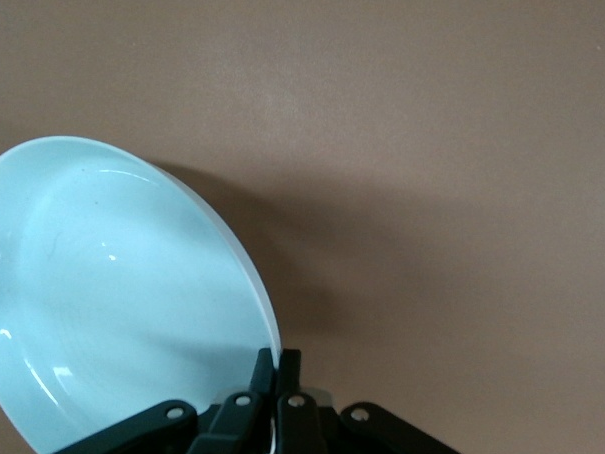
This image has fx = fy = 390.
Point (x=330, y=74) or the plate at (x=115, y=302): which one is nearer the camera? plate at (x=115, y=302)
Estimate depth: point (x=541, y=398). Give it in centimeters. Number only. 25.0
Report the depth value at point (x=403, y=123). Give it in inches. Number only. 8.7
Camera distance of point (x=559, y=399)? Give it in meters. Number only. 0.250
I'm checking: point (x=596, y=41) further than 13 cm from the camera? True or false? True
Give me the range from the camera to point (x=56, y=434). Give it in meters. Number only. 0.191
